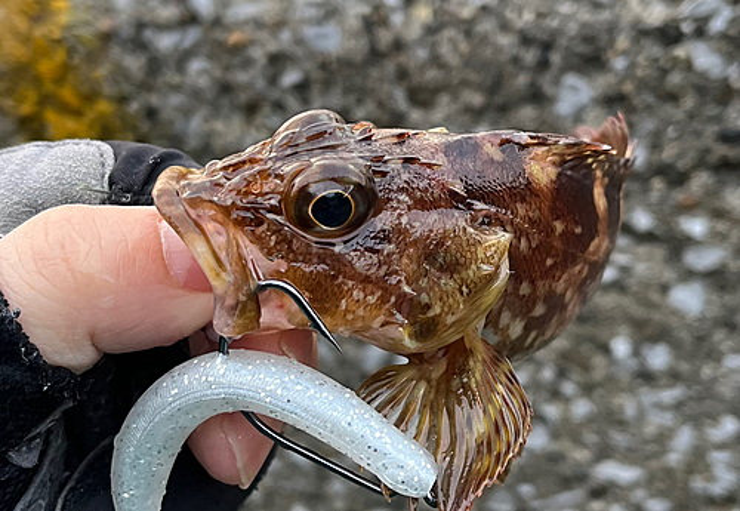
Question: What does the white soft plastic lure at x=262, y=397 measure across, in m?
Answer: 0.010 metres

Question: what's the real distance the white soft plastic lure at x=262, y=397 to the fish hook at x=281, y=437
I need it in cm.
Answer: 1.5 centimetres

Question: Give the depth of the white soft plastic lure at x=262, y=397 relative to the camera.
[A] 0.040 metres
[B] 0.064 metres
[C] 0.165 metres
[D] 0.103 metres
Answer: [C] 0.165 metres

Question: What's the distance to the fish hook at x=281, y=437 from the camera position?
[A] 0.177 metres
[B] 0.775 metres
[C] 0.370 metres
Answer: [A] 0.177 metres

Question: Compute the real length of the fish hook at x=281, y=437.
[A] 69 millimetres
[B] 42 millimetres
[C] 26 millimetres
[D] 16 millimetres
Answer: [B] 42 millimetres

